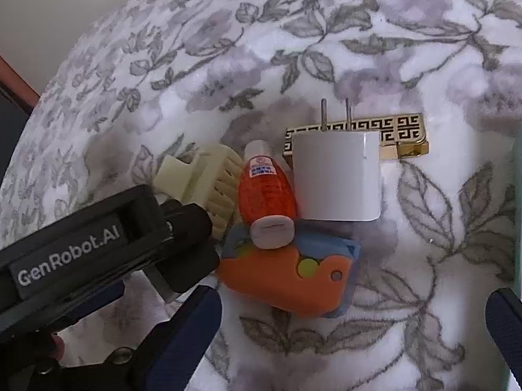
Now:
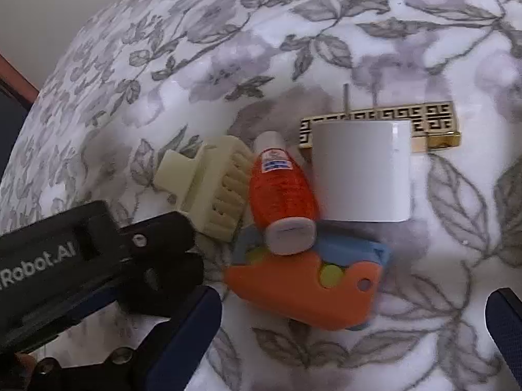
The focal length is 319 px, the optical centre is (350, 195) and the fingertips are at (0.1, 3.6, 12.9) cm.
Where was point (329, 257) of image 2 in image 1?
[307, 252]
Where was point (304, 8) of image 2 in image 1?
[293, 25]
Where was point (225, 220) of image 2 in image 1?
[217, 221]
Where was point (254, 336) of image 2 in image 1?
[240, 324]
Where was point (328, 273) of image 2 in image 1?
[305, 265]
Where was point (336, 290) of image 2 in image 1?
[312, 281]
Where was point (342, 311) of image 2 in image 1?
[317, 299]
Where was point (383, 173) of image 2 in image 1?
[353, 178]
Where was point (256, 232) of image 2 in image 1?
[243, 229]
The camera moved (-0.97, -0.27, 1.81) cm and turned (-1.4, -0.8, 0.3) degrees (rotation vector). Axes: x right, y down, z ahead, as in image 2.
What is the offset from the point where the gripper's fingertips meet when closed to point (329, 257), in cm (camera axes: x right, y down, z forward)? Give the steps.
In image 1: (307, 252)
Lens distortion: small
Corrected for the turn = (307, 252) rotated by (1.4, 0.8, -0.3) degrees = (312, 244)
Parallax in x = 312 - 329 = -17 px
Pixels from centre = 312 - 350 = -38 px
Depth = (focal length * move right - pixels from centre * move ahead) / parallax = (319 * (-0.97) - (-38) * 1.81) / (-17) = (-309.43 - (-68.78)) / (-17) = -240.65 / (-17) = 14.2 cm
Right of the camera = (x - centre x) * depth / focal length = (329 - 350) * 14.2 / 319 = -0.9 cm
Down from the camera = (y - centre y) * depth / focal length = (257 - 195) * 14.2 / 319 = 2.8 cm
From the fingertips = (right, down, depth) - fingertips = (-0.9, 2.8, 14.2) - (0.1, 3.6, 12.9) = (-1.0, -0.8, 1.3) cm
Between the fingers? maybe
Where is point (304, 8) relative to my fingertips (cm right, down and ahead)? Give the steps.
In image 1: (293, 25)
Lens distortion: too large to triangulate
Estimated depth: about 20.5 cm
Right of the camera: about -3.4 cm
Down from the camera: about -13.9 cm
From the fingertips = (right, down, depth) - fingertips = (-3.4, -13.9, 20.5) - (0.1, 3.6, 12.9) = (-3.5, -17.5, 7.6) cm
Between the fingers? no
